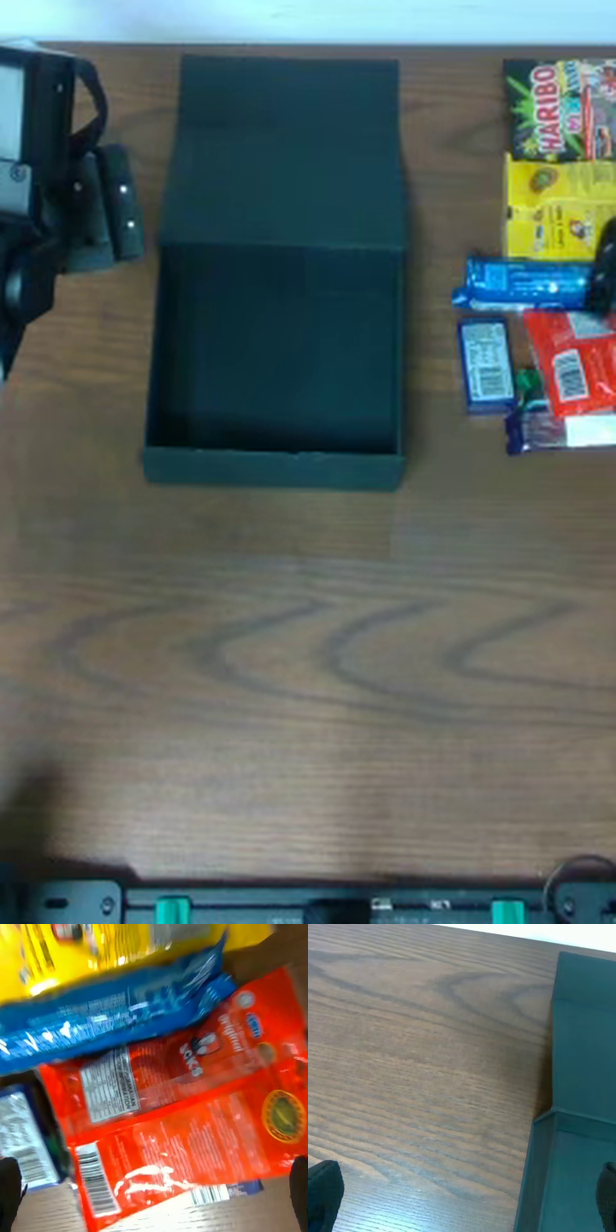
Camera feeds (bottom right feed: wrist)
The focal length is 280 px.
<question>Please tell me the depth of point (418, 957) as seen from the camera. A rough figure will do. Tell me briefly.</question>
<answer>I'd estimate 15 inches.</answer>
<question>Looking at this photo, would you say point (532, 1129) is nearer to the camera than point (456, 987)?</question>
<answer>yes</answer>
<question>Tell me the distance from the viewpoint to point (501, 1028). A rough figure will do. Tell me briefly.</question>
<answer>It's about 14 inches away.</answer>
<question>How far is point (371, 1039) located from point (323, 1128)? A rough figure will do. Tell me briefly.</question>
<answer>Roughly 5 inches in a straight line.</answer>
